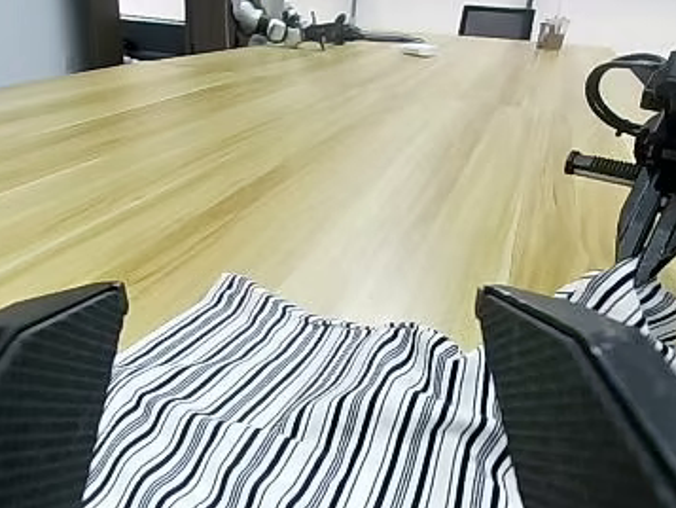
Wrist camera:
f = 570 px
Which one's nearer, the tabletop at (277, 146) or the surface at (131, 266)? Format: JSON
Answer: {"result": "surface at (131, 266)"}
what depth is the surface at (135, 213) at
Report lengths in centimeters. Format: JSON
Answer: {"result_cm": 55.9}
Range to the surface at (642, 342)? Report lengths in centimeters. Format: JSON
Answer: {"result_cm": 6.9}
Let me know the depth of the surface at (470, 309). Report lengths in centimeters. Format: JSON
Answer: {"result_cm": 44.7}
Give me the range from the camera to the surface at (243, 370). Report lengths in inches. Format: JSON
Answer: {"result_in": 13.4}
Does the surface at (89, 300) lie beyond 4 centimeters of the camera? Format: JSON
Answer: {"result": true}
